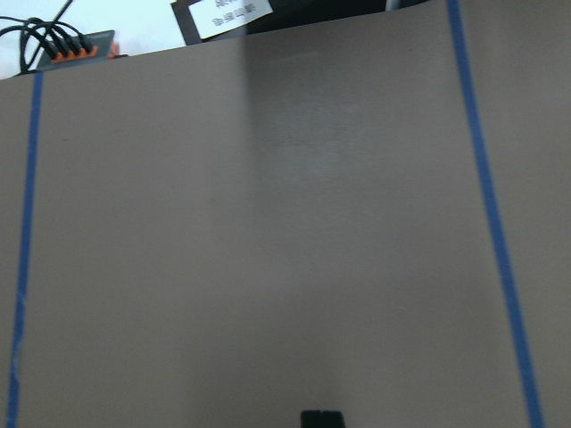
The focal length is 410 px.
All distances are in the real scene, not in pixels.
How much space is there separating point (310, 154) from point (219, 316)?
0.15 m

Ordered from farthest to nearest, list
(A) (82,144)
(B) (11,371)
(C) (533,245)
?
(A) (82,144) > (B) (11,371) > (C) (533,245)

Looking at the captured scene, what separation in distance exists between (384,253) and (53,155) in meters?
0.31

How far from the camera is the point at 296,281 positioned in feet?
1.09

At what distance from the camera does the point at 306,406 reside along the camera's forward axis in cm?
30.8

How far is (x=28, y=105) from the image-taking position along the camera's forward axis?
40.4 centimetres

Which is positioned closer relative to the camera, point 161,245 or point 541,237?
point 541,237

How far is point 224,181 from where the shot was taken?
35.9 cm

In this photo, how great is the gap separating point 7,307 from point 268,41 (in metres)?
0.33

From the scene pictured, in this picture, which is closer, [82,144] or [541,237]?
[541,237]

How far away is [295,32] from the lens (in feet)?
1.26

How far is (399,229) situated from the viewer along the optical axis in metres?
0.33

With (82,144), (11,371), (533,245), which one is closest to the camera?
(533,245)

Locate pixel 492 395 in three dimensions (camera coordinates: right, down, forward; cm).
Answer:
(14.6, 13.0, 29.3)

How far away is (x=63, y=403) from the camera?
0.33 m

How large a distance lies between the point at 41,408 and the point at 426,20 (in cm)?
46.6

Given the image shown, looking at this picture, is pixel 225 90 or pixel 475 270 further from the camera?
pixel 225 90

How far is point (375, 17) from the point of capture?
37.8 centimetres

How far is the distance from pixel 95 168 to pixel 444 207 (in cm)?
30.7

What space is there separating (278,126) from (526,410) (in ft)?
0.95

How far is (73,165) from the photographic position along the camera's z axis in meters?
0.38

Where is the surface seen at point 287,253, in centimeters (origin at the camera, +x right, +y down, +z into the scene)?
(0.1, 3.4, 33.8)

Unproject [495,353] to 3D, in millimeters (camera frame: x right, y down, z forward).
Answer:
(152, 102, 299)
